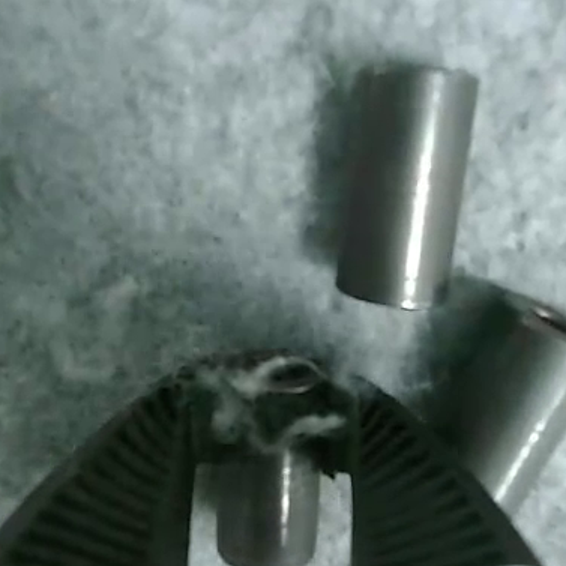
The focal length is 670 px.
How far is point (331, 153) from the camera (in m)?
0.112
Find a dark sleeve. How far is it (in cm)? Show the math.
Location: (264, 508)
Endpoints: (216, 514), (317, 514)
Size in the image = 317 − 216 = 101 px
Physical size ≈ 1.7 cm
Depth = focal length × physical size / size in the image = 670 × 1.7 / 101 = 11.3 cm
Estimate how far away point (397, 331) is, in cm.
11.5
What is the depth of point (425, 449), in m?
0.100
